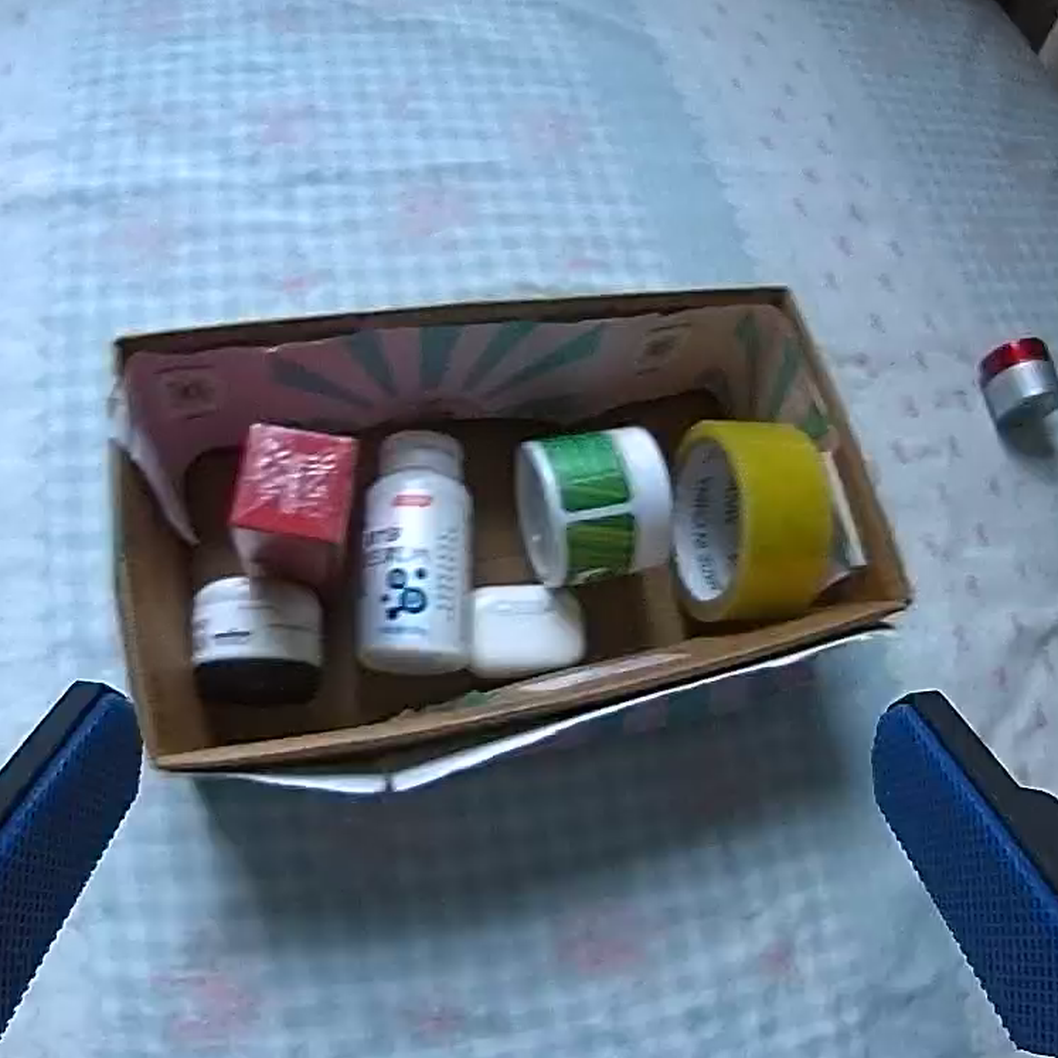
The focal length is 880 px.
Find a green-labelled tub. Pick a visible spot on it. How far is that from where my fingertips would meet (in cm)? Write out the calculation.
Where the fingertips would meet: at (509, 675), depth ≈ 13.1 cm
Green-labelled tub: at (595, 509), depth ≈ 37.6 cm
Ahead = object depth - fingertip depth = 37.6 - 13.1 = 24.5 cm
Right of the fingertips ≈ 3.7 cm
Down from the fingertips ≈ -0.8 cm
Distance = sqrt(ahead^2 + right^2 + down^2) = sqrt(24.5^2 + 3.7^2 + (-0.8)^2) = 24.8 cm
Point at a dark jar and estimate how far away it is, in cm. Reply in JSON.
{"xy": [254, 636], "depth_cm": 33.2}
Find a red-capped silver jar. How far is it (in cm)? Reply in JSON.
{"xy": [1020, 384], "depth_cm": 49.7}
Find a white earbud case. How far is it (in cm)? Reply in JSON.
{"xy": [524, 629], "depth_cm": 39.3}
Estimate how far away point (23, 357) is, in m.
0.417
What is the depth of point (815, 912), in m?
0.370
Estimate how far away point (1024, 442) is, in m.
0.526
